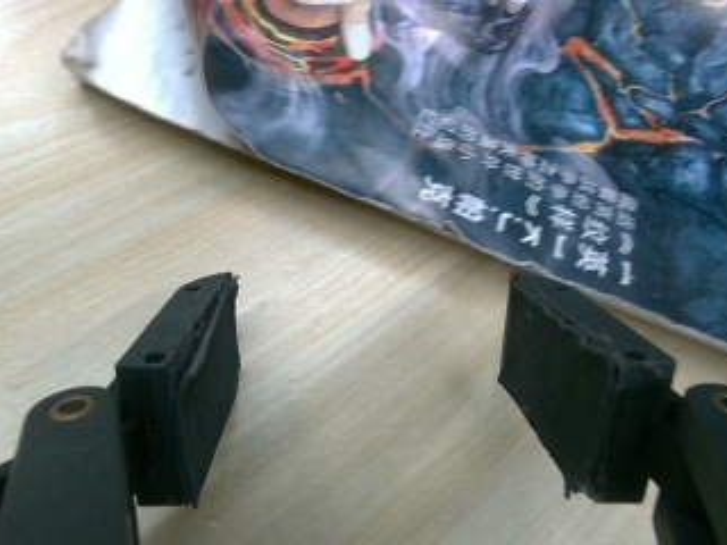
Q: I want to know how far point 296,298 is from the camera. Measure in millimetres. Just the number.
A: 118
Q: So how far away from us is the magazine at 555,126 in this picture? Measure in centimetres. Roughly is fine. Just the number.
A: 15
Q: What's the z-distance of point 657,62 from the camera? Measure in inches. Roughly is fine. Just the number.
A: 6
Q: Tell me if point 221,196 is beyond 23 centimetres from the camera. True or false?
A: False.
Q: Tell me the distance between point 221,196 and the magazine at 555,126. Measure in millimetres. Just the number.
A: 98
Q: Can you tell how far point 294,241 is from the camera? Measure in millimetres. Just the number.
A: 124
